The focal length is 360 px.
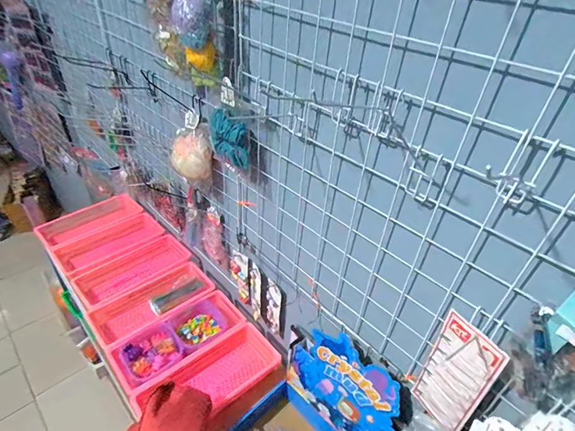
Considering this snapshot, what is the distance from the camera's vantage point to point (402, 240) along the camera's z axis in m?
0.52

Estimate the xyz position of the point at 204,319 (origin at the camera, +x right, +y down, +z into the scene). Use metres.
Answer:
(-0.213, 0.269, 0.932)

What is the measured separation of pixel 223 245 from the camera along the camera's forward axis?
914mm

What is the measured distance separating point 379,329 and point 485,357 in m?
0.19

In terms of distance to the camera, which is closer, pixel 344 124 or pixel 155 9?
pixel 344 124

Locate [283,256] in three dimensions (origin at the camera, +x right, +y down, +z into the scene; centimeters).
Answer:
(-0.9, 8.7, 76.1)

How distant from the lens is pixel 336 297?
2.231ft

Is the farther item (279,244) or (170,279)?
(170,279)

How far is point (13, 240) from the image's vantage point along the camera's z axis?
76.57 inches

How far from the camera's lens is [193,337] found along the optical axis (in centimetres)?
88.8

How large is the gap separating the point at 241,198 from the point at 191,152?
0.14 metres

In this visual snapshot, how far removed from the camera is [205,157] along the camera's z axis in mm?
778

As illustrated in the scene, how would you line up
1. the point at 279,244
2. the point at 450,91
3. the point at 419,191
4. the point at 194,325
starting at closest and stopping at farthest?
the point at 450,91
the point at 419,191
the point at 279,244
the point at 194,325

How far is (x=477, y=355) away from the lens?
0.47 m

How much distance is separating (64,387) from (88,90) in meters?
1.19

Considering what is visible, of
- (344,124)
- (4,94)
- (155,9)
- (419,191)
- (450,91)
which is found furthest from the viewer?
(4,94)

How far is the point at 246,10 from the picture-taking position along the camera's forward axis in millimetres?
568

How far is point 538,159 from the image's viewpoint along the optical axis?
1.168ft

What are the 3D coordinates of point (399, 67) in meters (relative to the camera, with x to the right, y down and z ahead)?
(0.130, -0.172, 0.423)

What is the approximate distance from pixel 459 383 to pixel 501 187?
29.3 cm

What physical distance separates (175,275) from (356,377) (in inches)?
23.94

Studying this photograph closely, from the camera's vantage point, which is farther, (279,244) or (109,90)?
(109,90)

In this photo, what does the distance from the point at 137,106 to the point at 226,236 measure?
1.431ft
